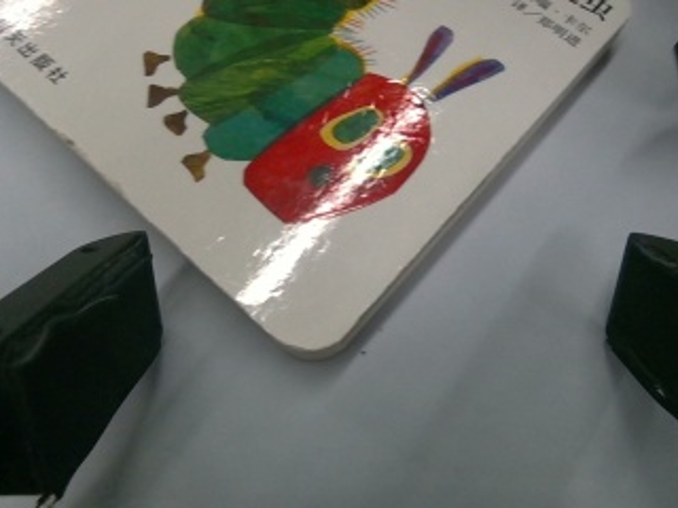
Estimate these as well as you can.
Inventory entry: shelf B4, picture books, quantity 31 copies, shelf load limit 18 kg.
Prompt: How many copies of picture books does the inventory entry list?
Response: The entry lists 31 copies.

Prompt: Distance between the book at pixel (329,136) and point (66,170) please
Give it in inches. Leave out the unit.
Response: 2.6

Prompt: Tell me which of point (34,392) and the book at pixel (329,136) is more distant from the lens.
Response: book at pixel (329,136)

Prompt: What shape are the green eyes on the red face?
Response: Oval

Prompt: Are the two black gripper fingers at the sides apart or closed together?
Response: The gripper fingers are apart.

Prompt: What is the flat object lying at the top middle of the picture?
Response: It is a book.

